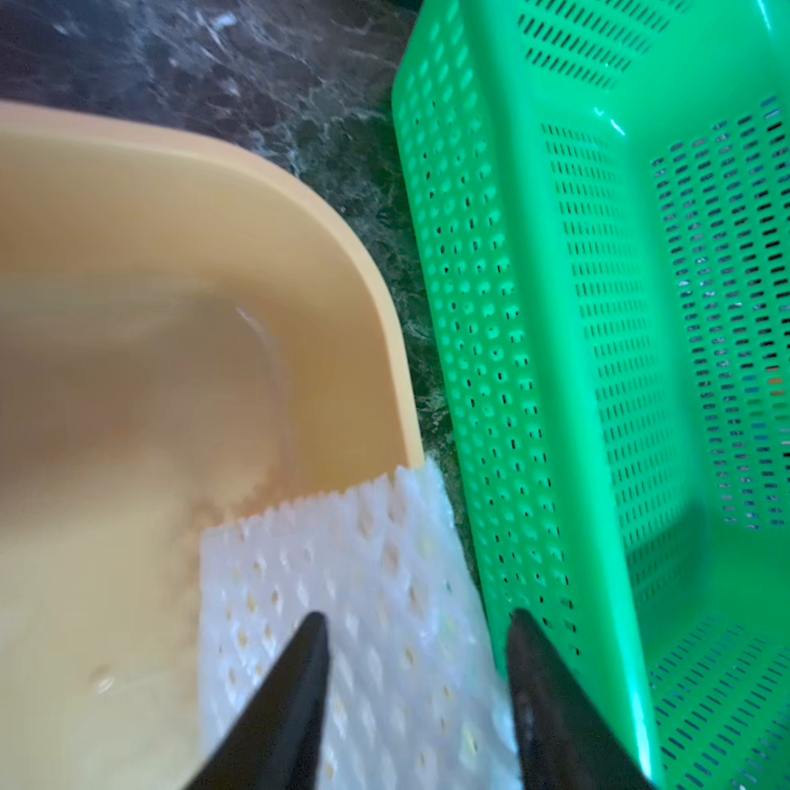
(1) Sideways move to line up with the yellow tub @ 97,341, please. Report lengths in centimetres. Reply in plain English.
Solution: Measured left/right from the fingertips, the yellow tub @ 97,341 sits 9.7 centimetres left.
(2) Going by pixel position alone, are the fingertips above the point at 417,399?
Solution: No.
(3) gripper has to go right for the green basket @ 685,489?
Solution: yes
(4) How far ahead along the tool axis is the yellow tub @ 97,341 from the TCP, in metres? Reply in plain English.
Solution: Measured along the approach axis, the fingertips are short of the yellow tub @ 97,341 by 0.064 metres.
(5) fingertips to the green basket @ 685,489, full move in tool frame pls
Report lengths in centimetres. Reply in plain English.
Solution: The TCP reaches the green basket @ 685,489 after a tool-frame translation of 18.5 centimetres right, 10.8 centimetres down and 17.5 centimetres forward.
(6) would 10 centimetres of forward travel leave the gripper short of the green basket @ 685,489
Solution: yes
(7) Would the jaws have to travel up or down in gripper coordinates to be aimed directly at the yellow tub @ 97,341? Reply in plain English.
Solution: In gripper coordinates, pointing straight at the yellow tub @ 97,341 requires the gripper to move up.
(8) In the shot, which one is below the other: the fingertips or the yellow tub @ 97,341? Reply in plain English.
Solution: In the shot, the fingertips are below the yellow tub @ 97,341.
